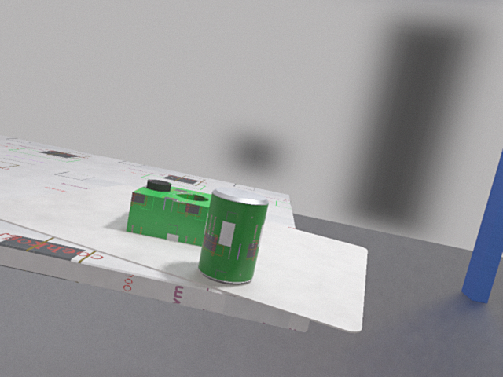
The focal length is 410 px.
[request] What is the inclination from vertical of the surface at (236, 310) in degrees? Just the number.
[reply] 0
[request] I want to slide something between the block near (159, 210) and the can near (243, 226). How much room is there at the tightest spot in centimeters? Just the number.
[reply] 6.6
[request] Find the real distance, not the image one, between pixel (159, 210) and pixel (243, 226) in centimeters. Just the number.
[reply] 18.7
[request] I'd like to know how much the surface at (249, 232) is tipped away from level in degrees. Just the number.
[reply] 90
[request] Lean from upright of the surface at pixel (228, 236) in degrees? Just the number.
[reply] 0
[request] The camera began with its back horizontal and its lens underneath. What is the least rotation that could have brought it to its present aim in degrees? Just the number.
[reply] 82
